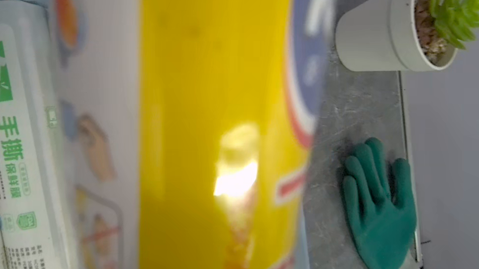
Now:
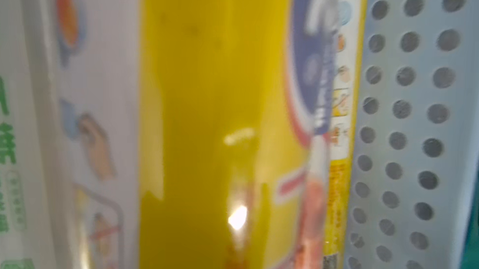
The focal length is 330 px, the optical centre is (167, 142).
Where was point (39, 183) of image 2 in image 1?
[36, 168]
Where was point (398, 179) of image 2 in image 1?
hidden
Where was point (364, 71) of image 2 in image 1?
hidden
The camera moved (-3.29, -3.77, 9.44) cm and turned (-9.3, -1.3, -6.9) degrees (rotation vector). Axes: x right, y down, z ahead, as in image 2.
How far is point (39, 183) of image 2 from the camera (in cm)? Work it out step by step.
Same point in image 1: (36, 168)
Lens distortion: small
Without the rotation = (36, 168) rotated by (9.3, 1.3, 6.9) degrees = (45, 99)
Parallax in y = 99 − 183 = -84 px
Pixels from centre = 99 − 142 = -43 px
Depth = (focal length × move down − pixels from centre × move ahead) / parallax = (330 × (-3.77) − (-43) × 9.44) / (-84) = (-1244.1 − (-405.92)) / (-84) = -838.18 / (-84) = 10.0 cm
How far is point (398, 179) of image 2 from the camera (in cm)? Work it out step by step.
Same point in image 1: hidden, so can't triangulate
Depth by eye ≈ 16.5 cm
